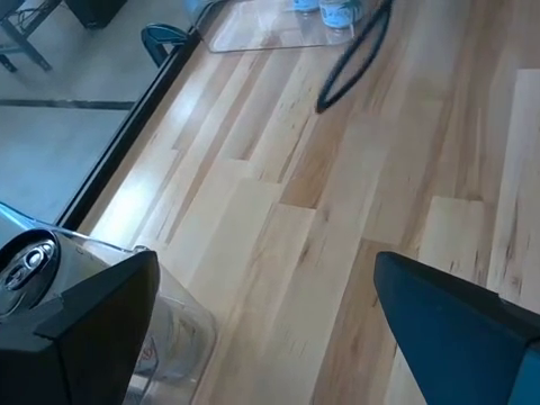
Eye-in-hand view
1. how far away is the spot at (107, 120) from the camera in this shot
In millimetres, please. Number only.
2307
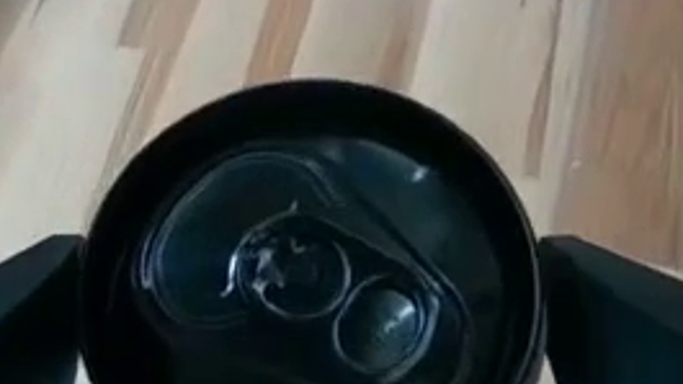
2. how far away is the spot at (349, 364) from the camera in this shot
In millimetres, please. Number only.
96
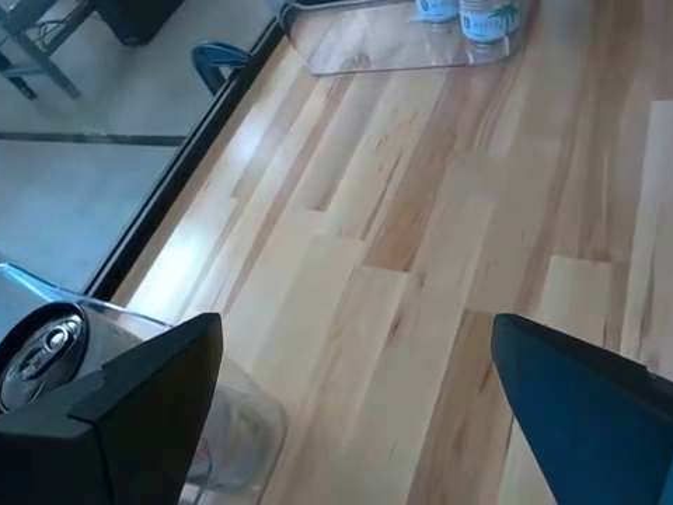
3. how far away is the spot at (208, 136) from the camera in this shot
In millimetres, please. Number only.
515
